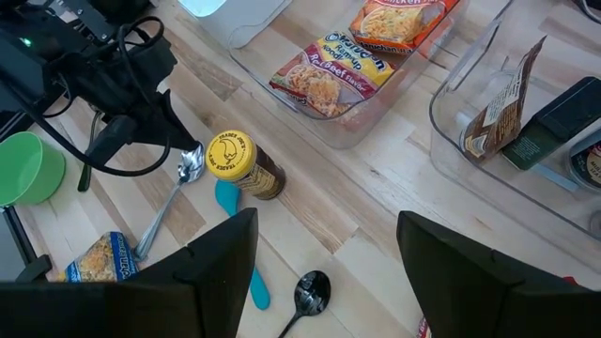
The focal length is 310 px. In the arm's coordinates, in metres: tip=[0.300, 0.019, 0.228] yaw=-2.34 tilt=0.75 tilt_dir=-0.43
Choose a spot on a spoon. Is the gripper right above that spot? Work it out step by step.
Spoon: at (192, 164)
Spot straight below the gripper: (376, 259)
Gap right in the picture ≈ -0.236 m
Gap up in the picture ≈ 0.126 m
Picture right, in the arm's axes = (cos(yaw), sin(yaw)) = (cos(-2.34), sin(-2.34)) = (-0.696, -0.718)
Picture up, in the arm's axes = (-sin(yaw), cos(yaw)) = (0.718, -0.696)
Move = gap right × picture right + gap up × picture up = -0.236 × (-0.696, -0.718) + 0.126 × (0.718, -0.696) = (0.255, 0.082) m
Target = tip + move = (0.300, 0.019) + (0.255, 0.082) = (0.555, 0.101) m
Length of the move = √(0.255² + 0.082²) = 0.268 m
Lined up (within 0.02 m)? 0.268 ≥ 0.02, so no
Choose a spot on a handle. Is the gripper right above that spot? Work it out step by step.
Handle: at (155, 230)
Spot straight below the gripper: (376, 259)
Gap right in the picture ≈ -0.290 m
Gap up in the picture ≈ 0.039 m
Picture right, in the arm's axes = (cos(yaw), sin(yaw)) = (cos(-2.34), sin(-2.34)) = (-0.696, -0.718)
Picture up, in the arm's axes = (-sin(yaw), cos(yaw)) = (0.718, -0.696)
Move = gap right × picture right + gap up × picture up = -0.290 × (-0.696, -0.718) + 0.039 × (0.718, -0.696) = (0.230, 0.181) m
Target = tip + move = (0.300, 0.019) + (0.230, 0.181) = (0.530, 0.200) m
Length of the move = √(0.230² + 0.181²) = 0.293 m
Lined up (within 0.02 m)? 0.293 ≥ 0.02, so no
